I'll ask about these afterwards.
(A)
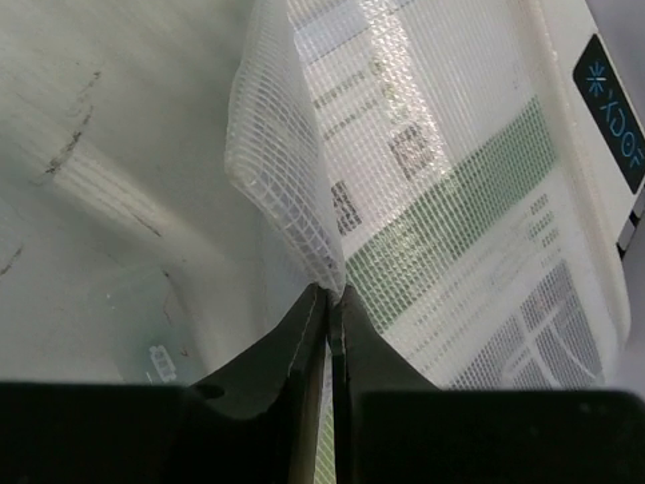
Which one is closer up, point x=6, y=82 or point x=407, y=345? Point x=6, y=82 is closer.
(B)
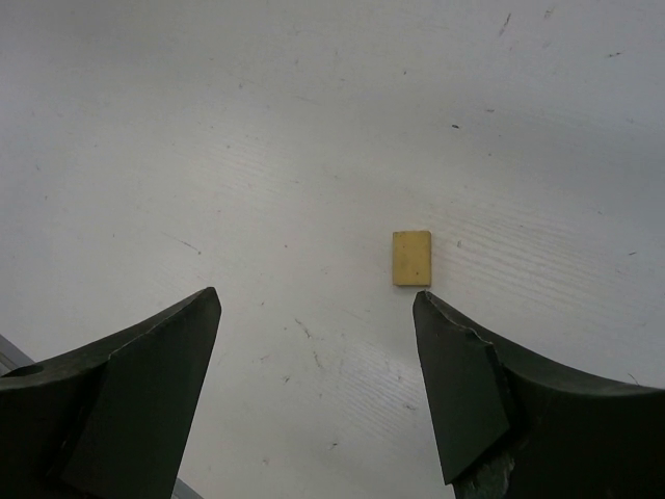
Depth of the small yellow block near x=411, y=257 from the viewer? I'd estimate 24.2 centimeters.
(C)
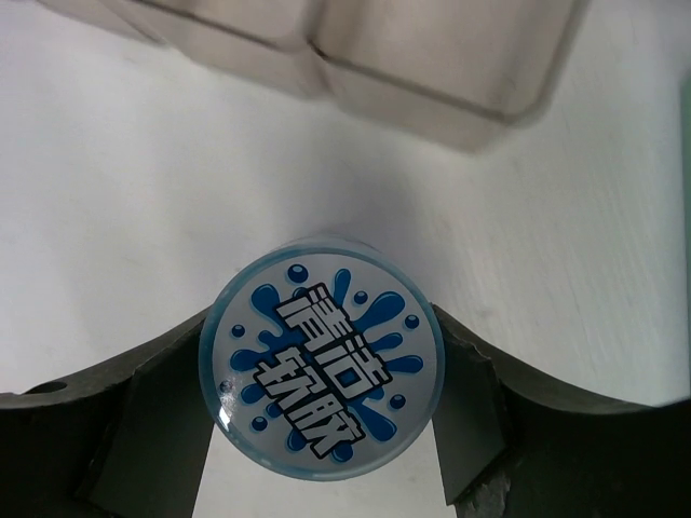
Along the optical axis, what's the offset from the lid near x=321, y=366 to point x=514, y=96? by 8.1 centimeters
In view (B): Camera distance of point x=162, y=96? The depth is 33.6 centimeters.
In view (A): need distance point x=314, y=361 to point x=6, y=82 That's roughly 11.3 centimeters.
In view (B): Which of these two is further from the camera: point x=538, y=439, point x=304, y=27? That would be point x=304, y=27.
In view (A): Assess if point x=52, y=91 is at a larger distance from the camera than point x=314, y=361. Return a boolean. True
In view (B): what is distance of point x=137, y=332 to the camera 10.2 centimeters from the camera.
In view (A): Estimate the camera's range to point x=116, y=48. It's roughly 15.2 centimeters from the lens.
